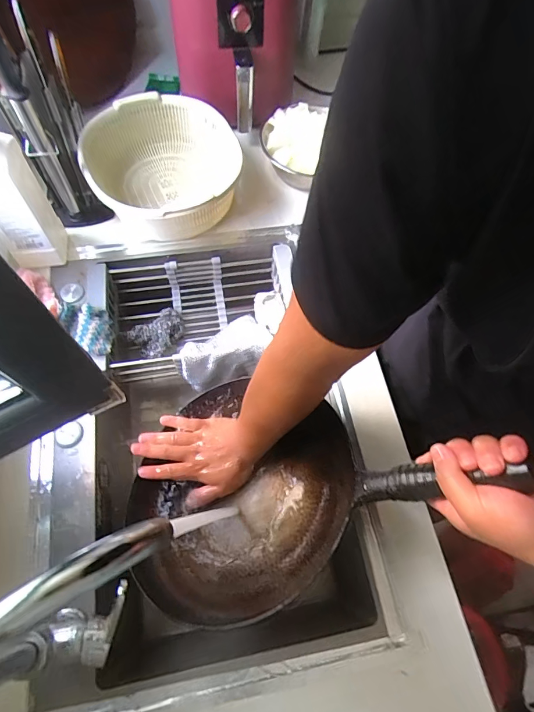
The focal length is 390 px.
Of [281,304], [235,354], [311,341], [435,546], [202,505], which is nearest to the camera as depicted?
[311,341]

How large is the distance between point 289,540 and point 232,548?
90mm

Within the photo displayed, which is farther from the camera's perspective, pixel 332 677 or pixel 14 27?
pixel 14 27

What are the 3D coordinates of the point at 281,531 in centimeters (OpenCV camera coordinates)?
(2.0, 24.1, 53.5)

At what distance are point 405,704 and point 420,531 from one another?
0.619 ft

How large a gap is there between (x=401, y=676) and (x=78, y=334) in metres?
0.632

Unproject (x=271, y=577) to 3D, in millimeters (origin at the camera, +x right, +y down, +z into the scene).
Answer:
(6, 280, 494)

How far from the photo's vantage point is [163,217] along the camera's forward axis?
0.623m

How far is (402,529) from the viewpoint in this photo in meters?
0.540

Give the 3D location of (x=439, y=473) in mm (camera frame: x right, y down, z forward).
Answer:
(157, 107, 355)

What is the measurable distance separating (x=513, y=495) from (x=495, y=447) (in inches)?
1.61

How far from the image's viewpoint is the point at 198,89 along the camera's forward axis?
2.445 feet

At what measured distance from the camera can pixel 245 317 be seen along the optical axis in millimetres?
742

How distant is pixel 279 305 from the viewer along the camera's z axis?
71.9cm

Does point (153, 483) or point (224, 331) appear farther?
point (224, 331)

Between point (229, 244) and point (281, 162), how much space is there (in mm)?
192

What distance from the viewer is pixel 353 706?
1.472ft

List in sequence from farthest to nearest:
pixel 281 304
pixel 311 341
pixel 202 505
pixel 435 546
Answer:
pixel 281 304 → pixel 202 505 → pixel 435 546 → pixel 311 341

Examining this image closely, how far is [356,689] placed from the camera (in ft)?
1.500

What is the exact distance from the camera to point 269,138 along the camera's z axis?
2.542ft

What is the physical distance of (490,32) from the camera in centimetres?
14.7

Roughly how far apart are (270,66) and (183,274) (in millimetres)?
449

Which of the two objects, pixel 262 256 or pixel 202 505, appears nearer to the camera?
pixel 202 505
